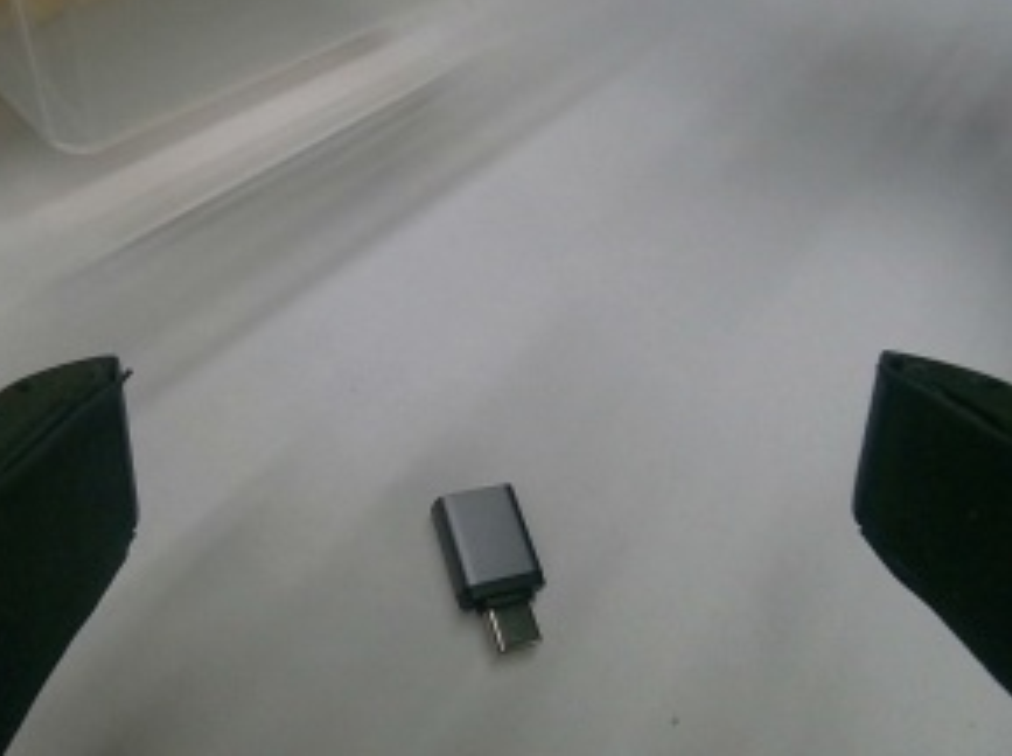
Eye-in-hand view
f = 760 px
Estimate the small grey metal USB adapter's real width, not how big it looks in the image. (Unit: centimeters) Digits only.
1.4

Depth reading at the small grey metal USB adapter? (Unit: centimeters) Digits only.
12.5

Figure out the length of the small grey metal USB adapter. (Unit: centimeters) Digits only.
2.6

